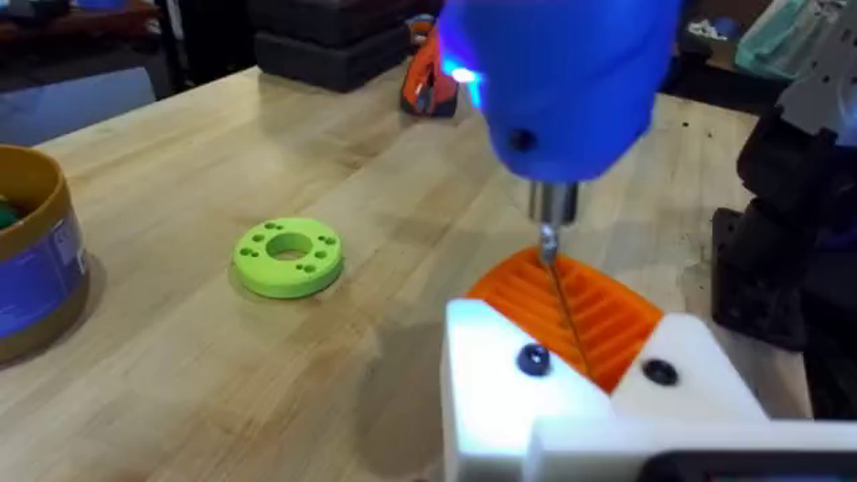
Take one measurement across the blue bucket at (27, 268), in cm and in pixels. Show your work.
Actual span ≈ 13.4 cm
Edges: (44, 154), (44, 347)
Span in pixels = 347 - 154 = 193 px
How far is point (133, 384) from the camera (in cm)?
31.6
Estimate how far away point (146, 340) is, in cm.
34.5
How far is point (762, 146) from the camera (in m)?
0.384
